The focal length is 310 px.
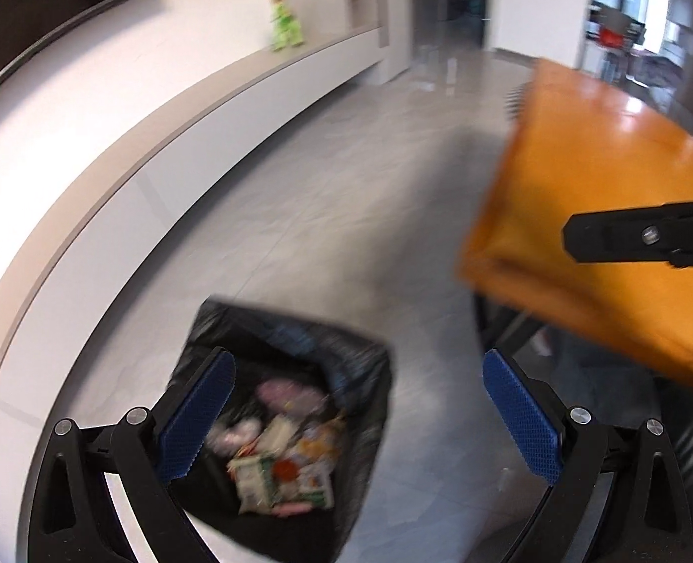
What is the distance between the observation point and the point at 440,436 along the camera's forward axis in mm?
524

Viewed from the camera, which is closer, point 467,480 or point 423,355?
point 467,480

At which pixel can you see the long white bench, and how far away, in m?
[209, 120], 0.638 m

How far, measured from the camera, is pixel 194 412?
79mm

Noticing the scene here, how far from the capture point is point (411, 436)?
533 mm

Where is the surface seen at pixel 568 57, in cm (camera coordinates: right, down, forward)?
(184.4, -187.9, 153.1)

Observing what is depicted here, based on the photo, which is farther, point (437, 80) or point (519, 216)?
point (437, 80)

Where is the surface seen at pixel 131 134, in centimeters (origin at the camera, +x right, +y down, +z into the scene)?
(-61.5, -40.7, 63.4)

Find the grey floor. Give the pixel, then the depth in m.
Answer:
[338,214], 0.870 m

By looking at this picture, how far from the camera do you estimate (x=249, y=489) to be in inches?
16.75

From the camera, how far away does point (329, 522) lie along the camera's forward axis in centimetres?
35.3

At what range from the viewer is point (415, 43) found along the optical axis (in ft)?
6.371

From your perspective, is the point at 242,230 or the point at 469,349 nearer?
the point at 469,349

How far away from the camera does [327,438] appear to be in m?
0.502

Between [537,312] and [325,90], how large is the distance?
1.122 meters

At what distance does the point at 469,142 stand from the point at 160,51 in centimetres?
114.9

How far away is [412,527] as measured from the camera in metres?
0.432

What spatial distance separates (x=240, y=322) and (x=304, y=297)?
26.4 cm

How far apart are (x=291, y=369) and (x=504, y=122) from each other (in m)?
1.338
